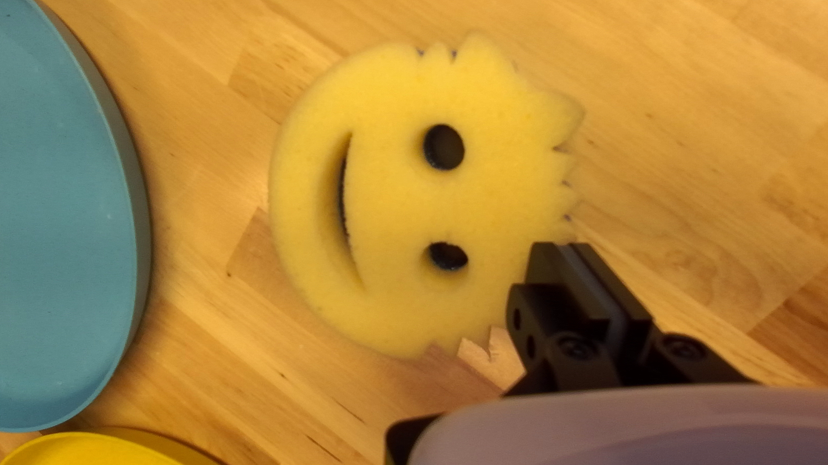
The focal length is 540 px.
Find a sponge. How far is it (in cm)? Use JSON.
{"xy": [395, 207], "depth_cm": 17.3}
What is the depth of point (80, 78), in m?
0.24
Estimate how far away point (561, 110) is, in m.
0.15
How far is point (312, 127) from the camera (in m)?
0.17
